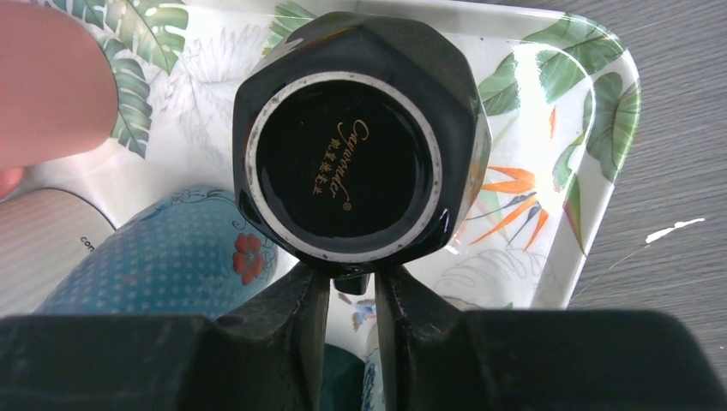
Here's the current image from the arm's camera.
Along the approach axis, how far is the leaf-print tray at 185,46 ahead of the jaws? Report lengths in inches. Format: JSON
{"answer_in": 4.2}
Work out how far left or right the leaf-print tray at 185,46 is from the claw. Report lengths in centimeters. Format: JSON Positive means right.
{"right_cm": -8.7}
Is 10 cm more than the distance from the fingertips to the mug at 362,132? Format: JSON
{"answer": true}
